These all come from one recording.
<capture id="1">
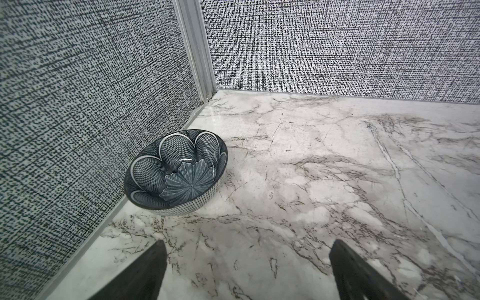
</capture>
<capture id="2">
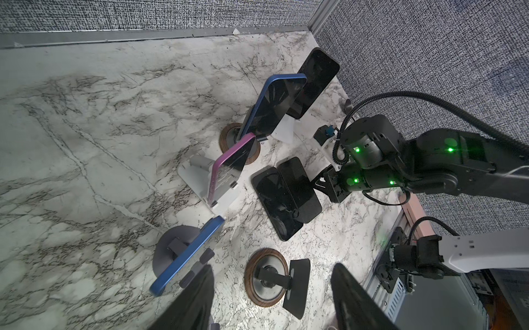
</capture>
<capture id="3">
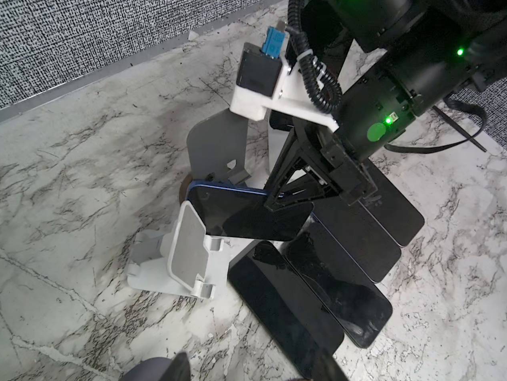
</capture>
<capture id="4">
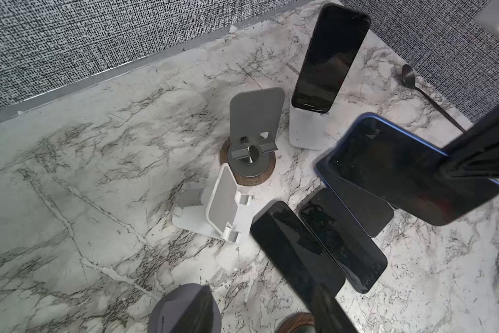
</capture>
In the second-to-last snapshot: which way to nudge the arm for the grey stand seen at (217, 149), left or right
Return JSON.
{"result": "left"}
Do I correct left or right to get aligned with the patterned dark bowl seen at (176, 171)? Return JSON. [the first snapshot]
{"result": "left"}
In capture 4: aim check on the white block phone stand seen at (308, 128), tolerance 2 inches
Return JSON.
{"result": false}
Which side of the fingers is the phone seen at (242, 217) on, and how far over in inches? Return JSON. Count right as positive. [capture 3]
{"right_in": -0.3}
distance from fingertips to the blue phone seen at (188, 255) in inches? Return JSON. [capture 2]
{"result_in": 3.2}
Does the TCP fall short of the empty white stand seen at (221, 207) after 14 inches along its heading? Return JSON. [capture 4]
{"result": false}
